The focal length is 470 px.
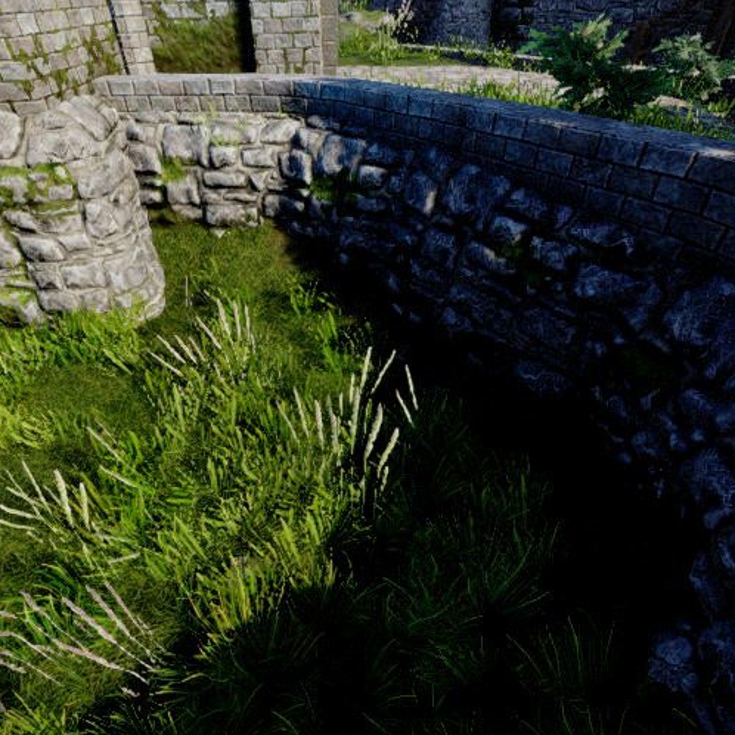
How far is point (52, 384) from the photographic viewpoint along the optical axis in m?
5.42

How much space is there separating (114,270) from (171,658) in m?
4.85

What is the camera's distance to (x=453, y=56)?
50.7 feet

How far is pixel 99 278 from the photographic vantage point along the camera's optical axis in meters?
6.03

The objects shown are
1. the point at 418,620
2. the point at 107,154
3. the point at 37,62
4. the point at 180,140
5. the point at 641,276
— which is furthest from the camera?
the point at 180,140

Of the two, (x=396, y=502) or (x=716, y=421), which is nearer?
(x=716, y=421)

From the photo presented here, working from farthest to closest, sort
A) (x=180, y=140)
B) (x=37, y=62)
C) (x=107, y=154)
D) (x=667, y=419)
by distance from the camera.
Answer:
(x=180, y=140) → (x=107, y=154) → (x=37, y=62) → (x=667, y=419)

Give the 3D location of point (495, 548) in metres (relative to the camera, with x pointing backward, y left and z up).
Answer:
(-3.85, -1.04, -1.50)

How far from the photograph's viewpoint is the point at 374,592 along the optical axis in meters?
3.52

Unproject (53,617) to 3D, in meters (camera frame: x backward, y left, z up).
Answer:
(-3.11, 2.24, -1.78)

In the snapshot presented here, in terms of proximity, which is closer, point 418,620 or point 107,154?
point 418,620

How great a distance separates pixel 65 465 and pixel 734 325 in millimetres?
5630

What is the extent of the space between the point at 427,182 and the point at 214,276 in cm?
333

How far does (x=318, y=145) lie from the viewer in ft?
19.9

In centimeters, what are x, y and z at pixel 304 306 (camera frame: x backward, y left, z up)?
(-637, 86, 80)

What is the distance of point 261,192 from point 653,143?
461 cm

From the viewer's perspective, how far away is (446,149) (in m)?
5.17

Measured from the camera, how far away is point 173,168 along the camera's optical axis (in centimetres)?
652

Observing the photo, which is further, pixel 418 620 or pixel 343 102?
pixel 343 102

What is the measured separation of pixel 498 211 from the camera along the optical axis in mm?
4556

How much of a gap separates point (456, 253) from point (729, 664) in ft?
12.5

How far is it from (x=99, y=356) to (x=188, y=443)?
202cm

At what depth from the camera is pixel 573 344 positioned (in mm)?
4307
